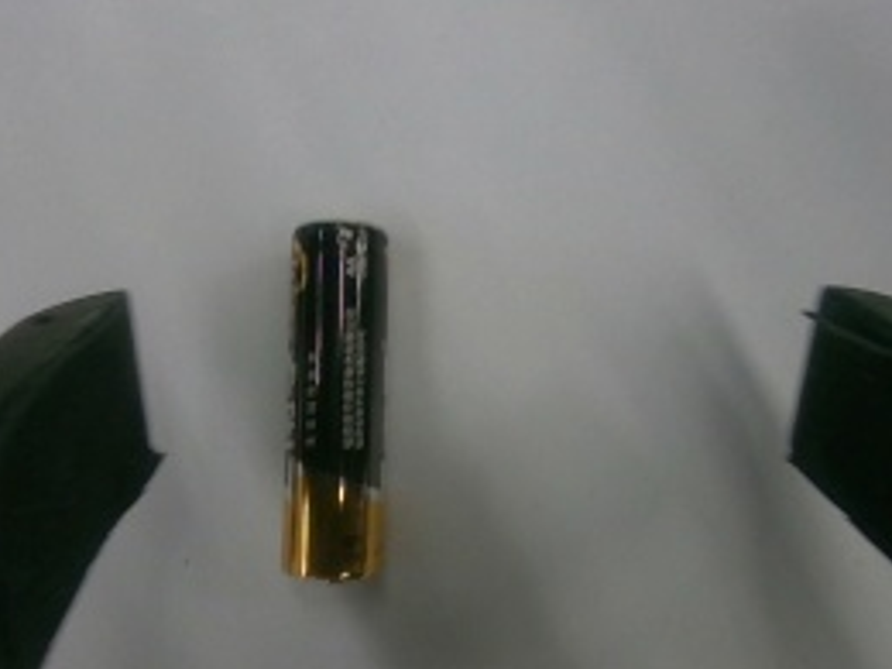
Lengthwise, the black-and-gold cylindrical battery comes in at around 5.0cm.
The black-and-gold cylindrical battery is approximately 1.2cm in width.
